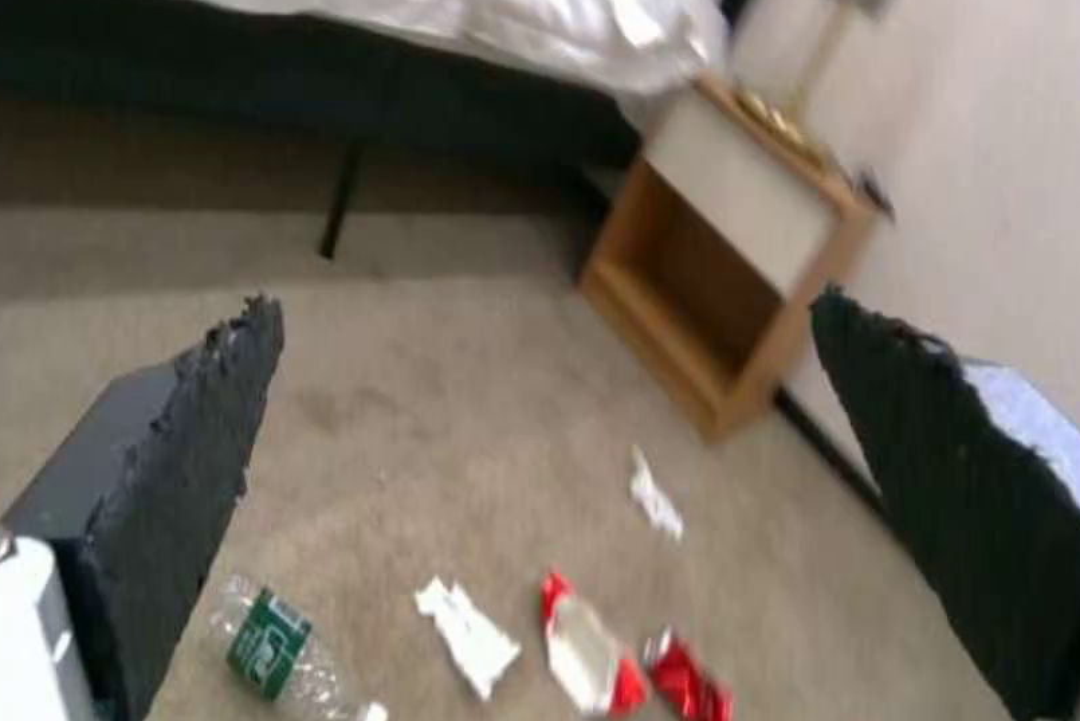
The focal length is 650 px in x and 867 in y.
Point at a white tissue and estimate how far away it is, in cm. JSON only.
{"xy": [467, 637], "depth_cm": 72.0}
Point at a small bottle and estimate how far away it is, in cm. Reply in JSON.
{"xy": [283, 657], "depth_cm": 56.2}
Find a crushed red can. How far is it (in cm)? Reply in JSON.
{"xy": [691, 688], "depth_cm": 80.0}
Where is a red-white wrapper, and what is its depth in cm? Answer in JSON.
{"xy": [586, 657], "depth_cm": 75.6}
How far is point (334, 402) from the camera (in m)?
0.882
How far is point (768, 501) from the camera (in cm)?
128.2
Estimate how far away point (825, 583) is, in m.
1.186
